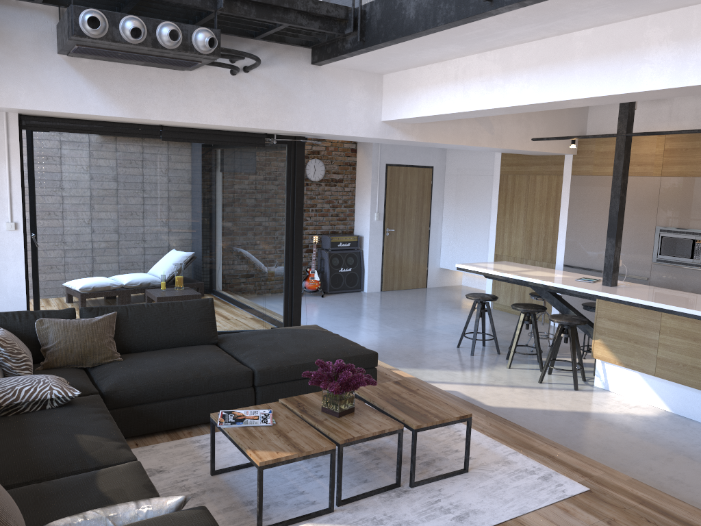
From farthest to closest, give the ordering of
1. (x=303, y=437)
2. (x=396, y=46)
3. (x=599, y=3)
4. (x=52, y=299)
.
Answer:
(x=52, y=299) > (x=396, y=46) > (x=599, y=3) > (x=303, y=437)

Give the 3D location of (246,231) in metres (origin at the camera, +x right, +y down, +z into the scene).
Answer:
(-1.07, -0.41, 6.20)

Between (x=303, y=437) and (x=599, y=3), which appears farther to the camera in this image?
(x=599, y=3)

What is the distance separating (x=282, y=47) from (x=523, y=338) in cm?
438

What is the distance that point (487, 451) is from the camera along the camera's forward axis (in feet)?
12.2

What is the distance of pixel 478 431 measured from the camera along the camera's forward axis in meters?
4.04

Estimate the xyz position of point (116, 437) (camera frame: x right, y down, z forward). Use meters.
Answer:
(-1.13, 0.79, 2.92)

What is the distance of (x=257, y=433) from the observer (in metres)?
3.02

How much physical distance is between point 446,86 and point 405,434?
2.99 m

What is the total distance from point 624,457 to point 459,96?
306cm

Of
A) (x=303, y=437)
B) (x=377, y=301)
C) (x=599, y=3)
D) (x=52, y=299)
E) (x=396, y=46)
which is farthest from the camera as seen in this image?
(x=377, y=301)

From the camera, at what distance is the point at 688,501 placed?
3.62m

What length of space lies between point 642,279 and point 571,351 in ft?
6.69

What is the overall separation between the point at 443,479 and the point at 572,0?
278 cm

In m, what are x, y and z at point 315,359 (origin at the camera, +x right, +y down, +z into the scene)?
(-0.25, 0.62, 4.34)

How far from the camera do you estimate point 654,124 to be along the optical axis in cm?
696

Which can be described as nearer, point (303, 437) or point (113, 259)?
point (303, 437)

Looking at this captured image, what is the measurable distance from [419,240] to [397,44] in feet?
19.9

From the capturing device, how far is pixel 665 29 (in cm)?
359

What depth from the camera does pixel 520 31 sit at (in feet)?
13.6

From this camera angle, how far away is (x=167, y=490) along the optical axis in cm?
313

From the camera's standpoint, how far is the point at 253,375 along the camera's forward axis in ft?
13.5

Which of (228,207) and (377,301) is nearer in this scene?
(228,207)
